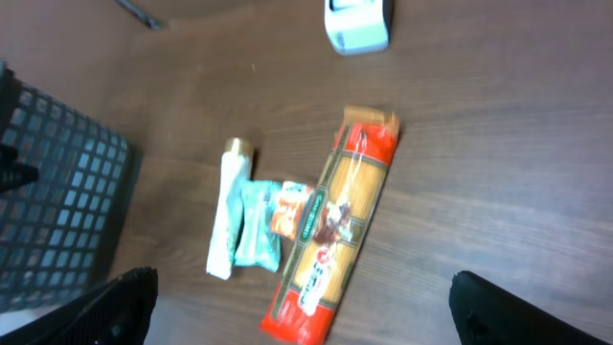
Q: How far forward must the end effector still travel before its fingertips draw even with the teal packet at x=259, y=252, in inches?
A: About 10.8 inches.
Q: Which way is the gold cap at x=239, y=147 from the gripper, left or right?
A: Left.
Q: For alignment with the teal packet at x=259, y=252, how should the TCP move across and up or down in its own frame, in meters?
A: 0.064 meters to the left and 0.210 meters down.
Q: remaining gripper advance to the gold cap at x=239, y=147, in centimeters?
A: About 39.4 centimeters.
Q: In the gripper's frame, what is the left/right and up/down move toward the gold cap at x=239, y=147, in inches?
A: 4.1 inches to the left and 3.9 inches down.
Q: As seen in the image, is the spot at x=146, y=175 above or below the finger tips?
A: Above.
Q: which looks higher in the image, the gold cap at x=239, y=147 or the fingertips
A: The gold cap at x=239, y=147.
